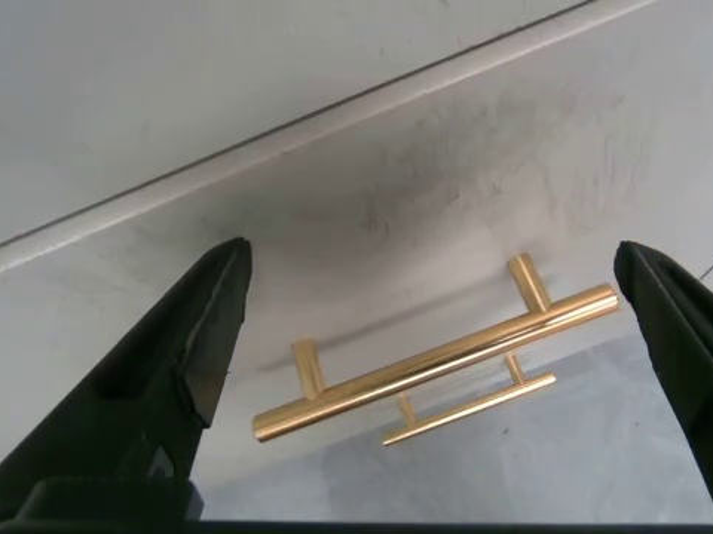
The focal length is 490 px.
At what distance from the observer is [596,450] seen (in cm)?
52.8

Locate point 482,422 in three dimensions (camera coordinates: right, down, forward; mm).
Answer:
(153, 188, 576)

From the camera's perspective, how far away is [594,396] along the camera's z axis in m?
0.544

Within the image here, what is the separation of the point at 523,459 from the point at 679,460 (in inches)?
6.67

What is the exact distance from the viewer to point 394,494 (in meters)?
0.586

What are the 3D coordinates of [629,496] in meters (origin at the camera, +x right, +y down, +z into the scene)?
(0.304, 0.256, 0.513)

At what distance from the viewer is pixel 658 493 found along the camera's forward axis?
506mm

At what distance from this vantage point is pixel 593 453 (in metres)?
0.529

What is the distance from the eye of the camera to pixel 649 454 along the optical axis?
20.15 inches

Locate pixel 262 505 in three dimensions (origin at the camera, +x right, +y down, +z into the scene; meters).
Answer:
(-0.118, 0.302, 0.626)

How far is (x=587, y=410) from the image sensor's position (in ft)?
1.780

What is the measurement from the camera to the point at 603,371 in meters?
0.549

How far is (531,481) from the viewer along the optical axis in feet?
1.779
